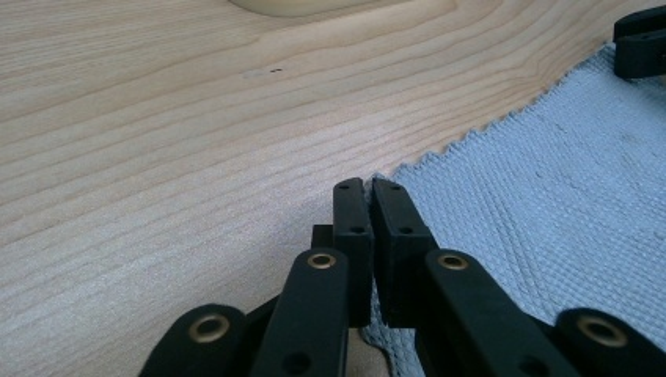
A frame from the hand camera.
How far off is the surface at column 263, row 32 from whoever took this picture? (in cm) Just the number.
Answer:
15.7
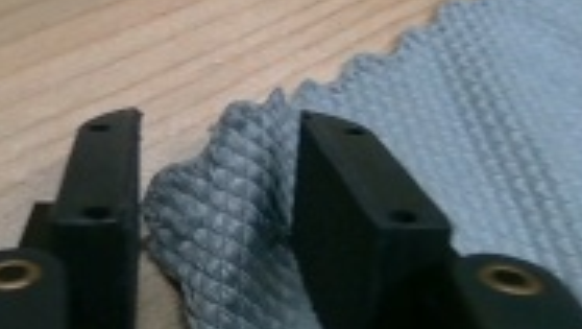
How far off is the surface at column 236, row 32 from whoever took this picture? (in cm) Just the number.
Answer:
13.7
